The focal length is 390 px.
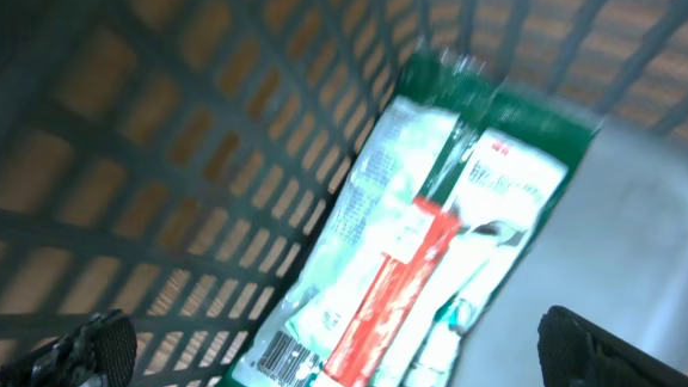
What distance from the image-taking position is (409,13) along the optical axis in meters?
0.246

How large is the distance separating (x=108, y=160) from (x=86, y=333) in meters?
0.070

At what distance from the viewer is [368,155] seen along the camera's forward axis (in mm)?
284

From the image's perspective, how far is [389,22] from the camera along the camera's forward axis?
0.238 metres

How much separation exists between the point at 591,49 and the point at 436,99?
0.097 meters

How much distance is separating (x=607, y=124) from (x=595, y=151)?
0.061 feet

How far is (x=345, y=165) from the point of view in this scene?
0.940 feet

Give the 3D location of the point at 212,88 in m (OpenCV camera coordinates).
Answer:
(-0.052, -0.041, 0.150)

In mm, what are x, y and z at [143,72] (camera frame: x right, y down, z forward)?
(-65, -39, 124)

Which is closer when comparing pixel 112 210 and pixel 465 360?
pixel 112 210

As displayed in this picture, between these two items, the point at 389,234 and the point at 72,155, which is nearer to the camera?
the point at 72,155

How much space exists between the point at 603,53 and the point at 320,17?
16.2 cm

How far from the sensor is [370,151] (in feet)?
0.935

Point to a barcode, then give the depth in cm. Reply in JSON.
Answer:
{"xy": [290, 360], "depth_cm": 26.6}

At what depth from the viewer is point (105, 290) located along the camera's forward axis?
15.3cm

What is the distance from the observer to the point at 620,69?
0.222 metres

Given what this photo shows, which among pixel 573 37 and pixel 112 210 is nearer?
pixel 112 210

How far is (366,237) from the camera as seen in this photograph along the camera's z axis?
0.838 feet
